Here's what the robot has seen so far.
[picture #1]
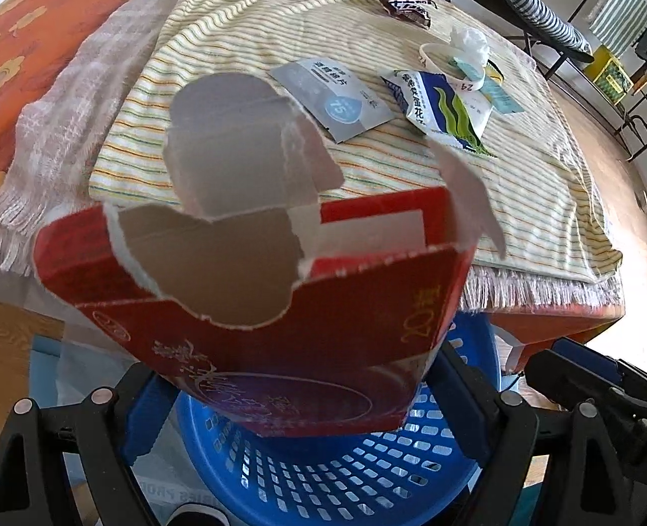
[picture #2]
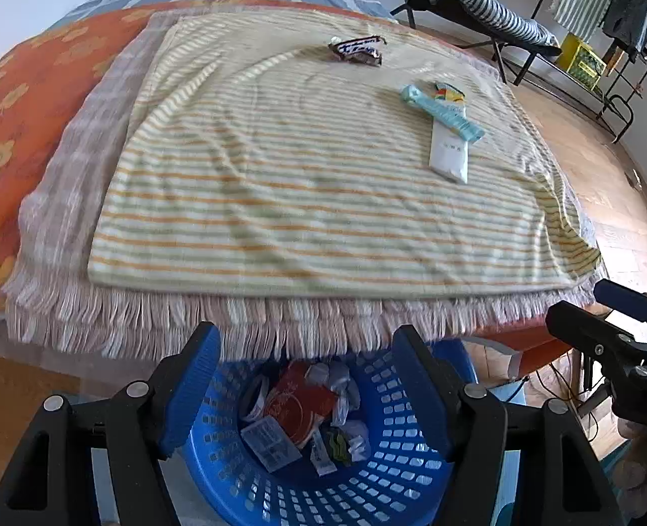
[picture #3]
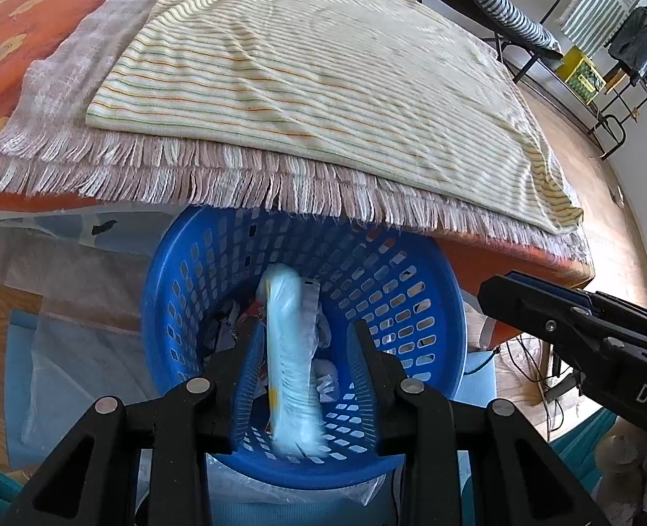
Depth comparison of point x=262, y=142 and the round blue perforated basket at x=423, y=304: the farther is the round blue perforated basket at x=423, y=304.
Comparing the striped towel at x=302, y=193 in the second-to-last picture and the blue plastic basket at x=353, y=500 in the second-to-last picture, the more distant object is the blue plastic basket.
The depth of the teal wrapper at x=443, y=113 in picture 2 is 29.1 centimetres.
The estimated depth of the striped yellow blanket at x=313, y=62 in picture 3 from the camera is 21.8 centimetres.
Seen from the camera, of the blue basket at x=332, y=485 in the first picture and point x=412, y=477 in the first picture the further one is the blue basket at x=332, y=485 in the first picture.
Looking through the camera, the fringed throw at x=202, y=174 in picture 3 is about 15.7 centimetres away.
